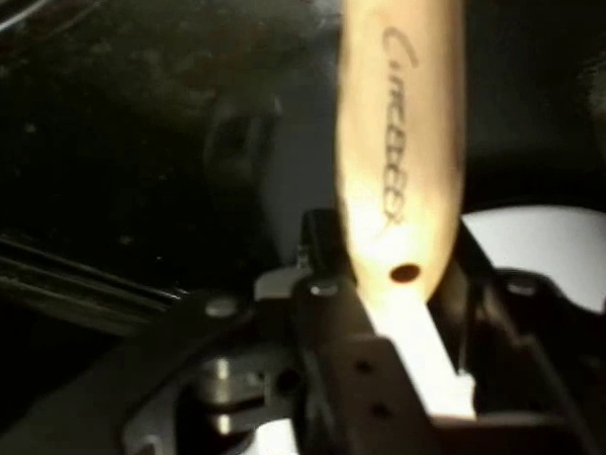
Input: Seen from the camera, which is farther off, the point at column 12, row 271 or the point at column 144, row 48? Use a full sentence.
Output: Of the two, the point at column 12, row 271 and the point at column 144, row 48, the farther is the point at column 12, row 271.
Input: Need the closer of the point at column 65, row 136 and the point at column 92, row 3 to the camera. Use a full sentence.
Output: Measured from the camera, the closer of the point at column 65, row 136 and the point at column 92, row 3 is the point at column 92, row 3.
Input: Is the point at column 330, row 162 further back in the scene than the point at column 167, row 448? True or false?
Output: true
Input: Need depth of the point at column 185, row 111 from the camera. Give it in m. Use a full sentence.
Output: The image puts the point at column 185, row 111 at a depth of 0.301 m.
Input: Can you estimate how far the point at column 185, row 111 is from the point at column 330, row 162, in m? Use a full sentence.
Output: The distance of the point at column 330, row 162 from the point at column 185, row 111 is about 0.083 m.
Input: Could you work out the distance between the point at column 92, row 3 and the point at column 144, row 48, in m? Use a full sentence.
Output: Going straight from the point at column 92, row 3 to the point at column 144, row 48 covers 0.029 m.
